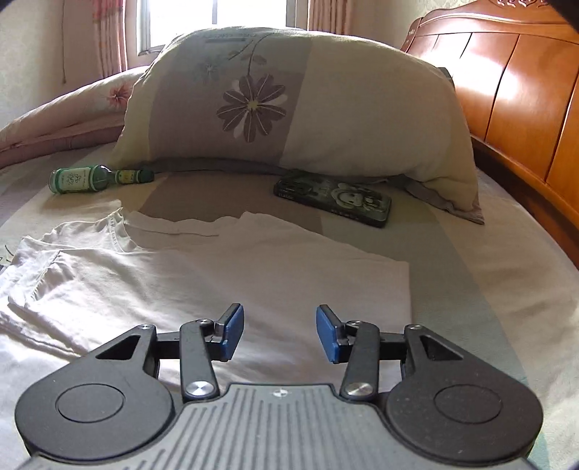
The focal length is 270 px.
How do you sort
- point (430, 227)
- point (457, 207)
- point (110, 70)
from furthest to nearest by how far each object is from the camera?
point (110, 70), point (457, 207), point (430, 227)

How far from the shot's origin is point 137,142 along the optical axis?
0.404 m

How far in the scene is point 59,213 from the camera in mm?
345

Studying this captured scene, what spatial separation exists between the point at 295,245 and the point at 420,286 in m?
0.134

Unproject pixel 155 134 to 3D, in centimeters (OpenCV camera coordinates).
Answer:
(-21.0, -19.3, 39.3)

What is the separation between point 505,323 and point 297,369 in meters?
0.215

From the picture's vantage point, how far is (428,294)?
22.8 centimetres

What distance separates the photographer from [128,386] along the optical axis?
4.9 cm

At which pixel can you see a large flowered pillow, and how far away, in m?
(290, 101), 0.352 m

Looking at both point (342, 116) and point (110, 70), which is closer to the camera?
point (342, 116)

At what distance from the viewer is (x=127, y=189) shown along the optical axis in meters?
0.394

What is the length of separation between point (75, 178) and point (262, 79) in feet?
1.230

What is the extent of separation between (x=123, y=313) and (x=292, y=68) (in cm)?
39.4

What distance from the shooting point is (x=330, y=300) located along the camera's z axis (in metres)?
0.220

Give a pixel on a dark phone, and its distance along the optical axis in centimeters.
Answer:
(333, 198), 35.5 centimeters

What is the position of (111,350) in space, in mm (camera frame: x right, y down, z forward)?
(-53, 32, 69)

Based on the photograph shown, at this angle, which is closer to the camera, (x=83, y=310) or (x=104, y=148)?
(x=83, y=310)

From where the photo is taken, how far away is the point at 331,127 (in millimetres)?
355

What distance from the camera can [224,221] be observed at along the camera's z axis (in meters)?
0.306
